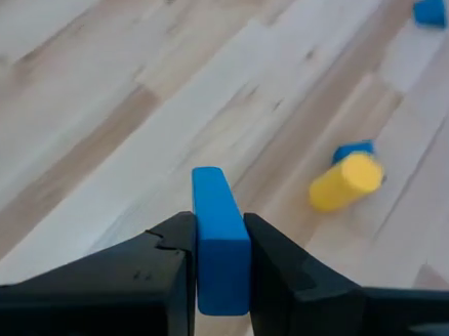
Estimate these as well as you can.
[request] To stop the yellow block at [351, 180] from being pushed sideways into the blue block at [431, 16], which side of the yellow block at [351, 180] should a stopper go on, right or left, as the camera sees it?
[reply] right
[request] If something were placed exactly halfway between the blue block at [431, 16] and the yellow block at [351, 180], would it appear to the right of the blue block at [431, 16]?
[reply] no
[request] If detections are sorted by top-left-origin y in ascending order, which comes first, the blue block at [431, 16] or the yellow block at [351, 180]?
[reply] the blue block
[request] Rotating the picture 90 degrees counterclockwise, which would sit farther left, the blue block at [431, 16] or the yellow block at [351, 180]?
[reply] the blue block
